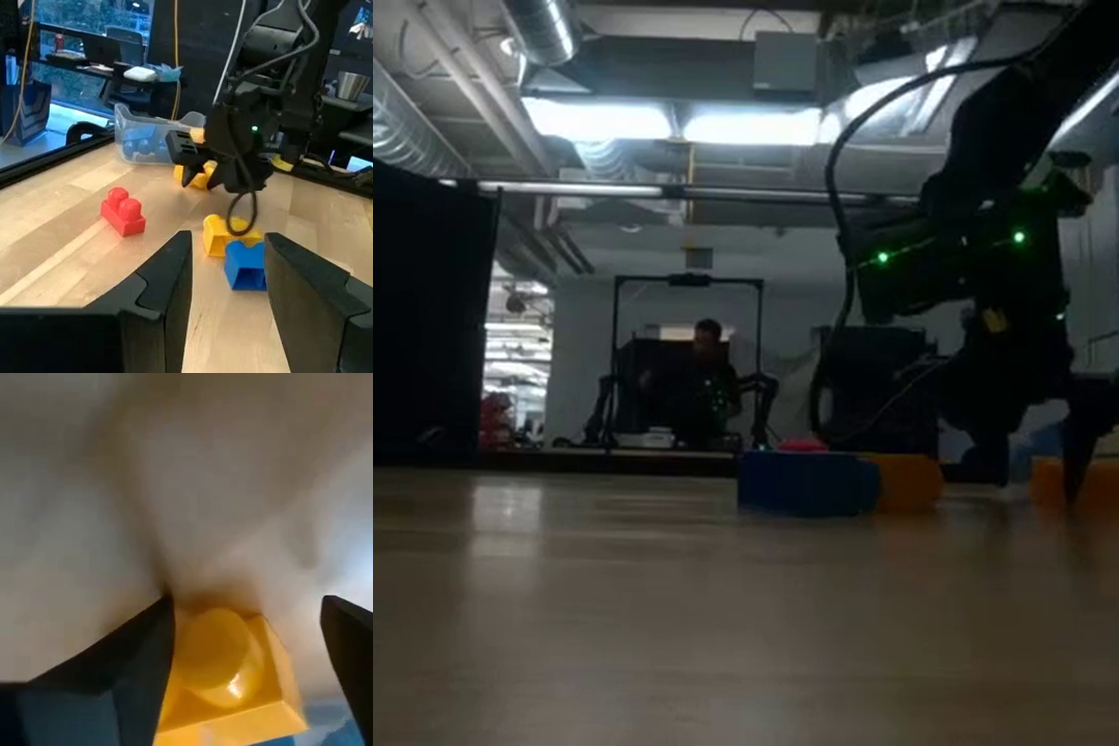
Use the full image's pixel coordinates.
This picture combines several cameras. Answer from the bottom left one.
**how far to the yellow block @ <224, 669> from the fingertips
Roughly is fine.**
Around 0.02 m, I'd say.

